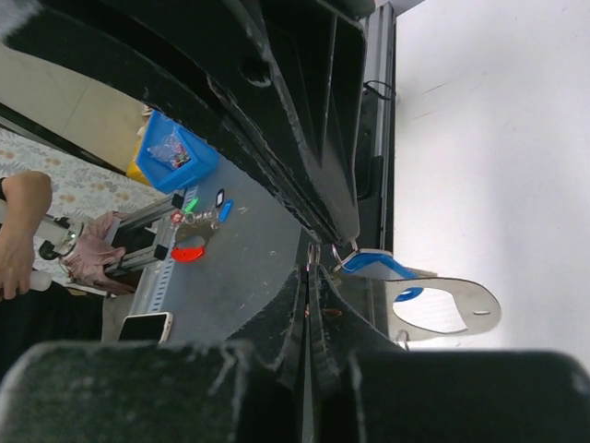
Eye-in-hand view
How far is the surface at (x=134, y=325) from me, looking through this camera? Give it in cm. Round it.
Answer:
77 cm.
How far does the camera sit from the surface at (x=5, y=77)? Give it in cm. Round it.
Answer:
226 cm.
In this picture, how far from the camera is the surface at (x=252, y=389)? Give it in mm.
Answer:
37 mm.
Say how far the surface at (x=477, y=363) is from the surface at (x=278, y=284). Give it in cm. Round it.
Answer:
54 cm.
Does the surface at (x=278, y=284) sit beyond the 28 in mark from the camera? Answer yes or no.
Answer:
No.
